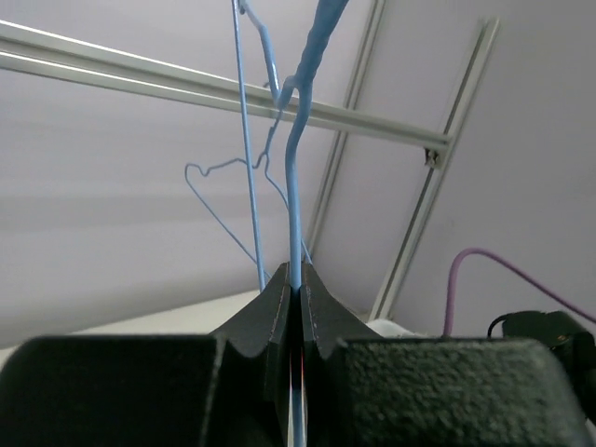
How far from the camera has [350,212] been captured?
40.49 inches

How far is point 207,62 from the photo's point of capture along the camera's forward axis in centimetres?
68.3

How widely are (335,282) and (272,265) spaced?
19.2 cm

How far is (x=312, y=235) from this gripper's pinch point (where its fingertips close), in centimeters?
96.5

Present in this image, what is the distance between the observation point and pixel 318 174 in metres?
1.035

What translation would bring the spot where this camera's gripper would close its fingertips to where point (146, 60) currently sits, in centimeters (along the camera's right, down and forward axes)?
(-12.8, -15.9, 15.6)

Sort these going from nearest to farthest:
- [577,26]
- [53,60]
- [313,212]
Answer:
1. [53,60]
2. [577,26]
3. [313,212]

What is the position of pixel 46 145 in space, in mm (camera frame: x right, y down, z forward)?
(-398, -131, 567)

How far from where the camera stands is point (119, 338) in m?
0.035

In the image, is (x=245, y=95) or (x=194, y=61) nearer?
(x=245, y=95)

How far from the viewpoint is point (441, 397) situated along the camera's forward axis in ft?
0.100

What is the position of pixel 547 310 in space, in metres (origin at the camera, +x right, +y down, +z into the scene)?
(0.477, 0.157, 0.697)

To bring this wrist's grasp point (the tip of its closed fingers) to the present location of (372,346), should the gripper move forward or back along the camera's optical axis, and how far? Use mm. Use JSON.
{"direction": "back", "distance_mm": 116}

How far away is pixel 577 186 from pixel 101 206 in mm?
868

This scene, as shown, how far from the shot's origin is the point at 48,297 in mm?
660

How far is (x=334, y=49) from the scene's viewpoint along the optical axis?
0.884m

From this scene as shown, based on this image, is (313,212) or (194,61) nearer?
(194,61)

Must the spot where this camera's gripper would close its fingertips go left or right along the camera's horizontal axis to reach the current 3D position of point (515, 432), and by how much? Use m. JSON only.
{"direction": "right", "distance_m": 0.019}

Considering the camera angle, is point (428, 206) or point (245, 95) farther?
point (428, 206)

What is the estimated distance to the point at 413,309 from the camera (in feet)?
2.928

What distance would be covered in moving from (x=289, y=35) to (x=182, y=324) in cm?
65.6

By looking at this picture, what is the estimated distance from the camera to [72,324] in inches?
27.89

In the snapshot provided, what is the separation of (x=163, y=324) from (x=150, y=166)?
32.7cm

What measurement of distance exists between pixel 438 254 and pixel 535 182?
9.72 inches

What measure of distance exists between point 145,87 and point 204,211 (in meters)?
0.523

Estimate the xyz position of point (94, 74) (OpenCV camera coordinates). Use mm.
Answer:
(-161, -122, 283)

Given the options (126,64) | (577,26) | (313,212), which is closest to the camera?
(126,64)
